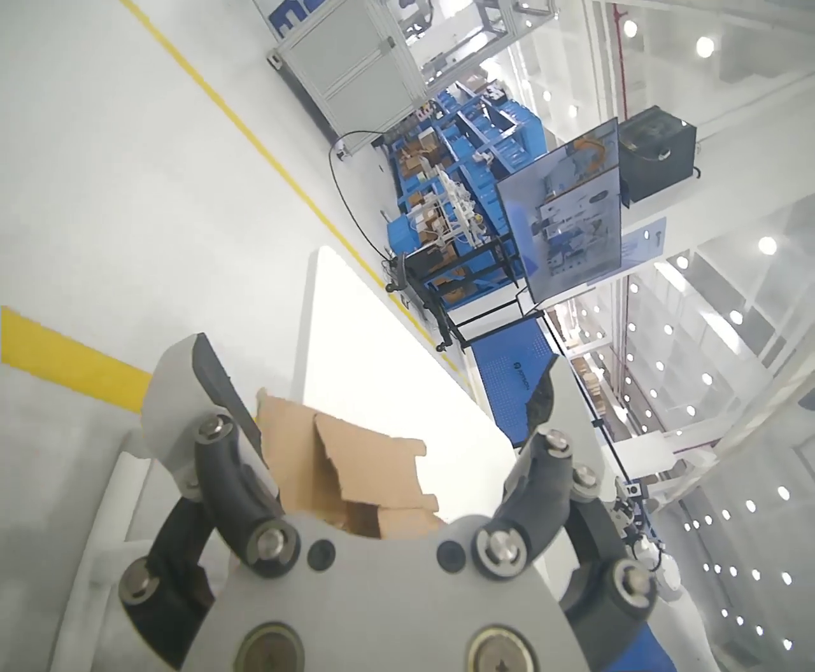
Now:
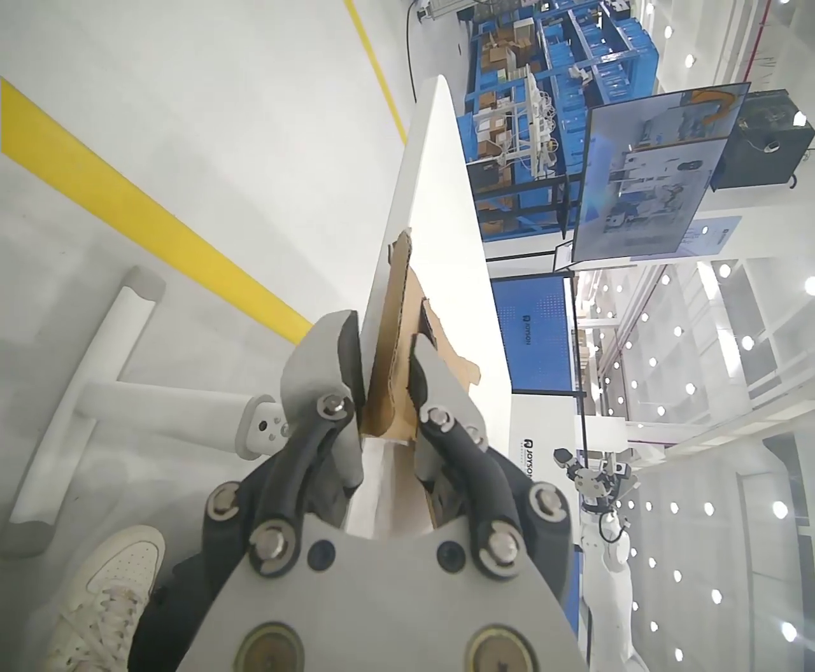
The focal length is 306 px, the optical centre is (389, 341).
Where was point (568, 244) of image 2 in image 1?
[525, 291]
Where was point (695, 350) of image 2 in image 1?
[693, 341]
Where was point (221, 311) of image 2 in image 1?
hidden
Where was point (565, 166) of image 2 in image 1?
[496, 230]
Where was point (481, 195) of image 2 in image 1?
[434, 274]
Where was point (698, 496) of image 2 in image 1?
[767, 484]
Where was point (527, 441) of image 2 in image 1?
hidden
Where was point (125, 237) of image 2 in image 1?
[118, 408]
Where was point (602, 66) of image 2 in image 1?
[498, 145]
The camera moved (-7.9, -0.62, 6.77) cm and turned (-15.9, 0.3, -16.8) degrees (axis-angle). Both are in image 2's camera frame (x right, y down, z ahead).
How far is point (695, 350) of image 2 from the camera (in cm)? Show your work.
In image 1: (693, 341)
Lens distortion: too large to triangulate
Depth by eye ≈ 443.3 cm
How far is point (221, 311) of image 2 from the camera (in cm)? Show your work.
In image 1: hidden, so can't triangulate
Depth by eye ≈ 74.2 cm
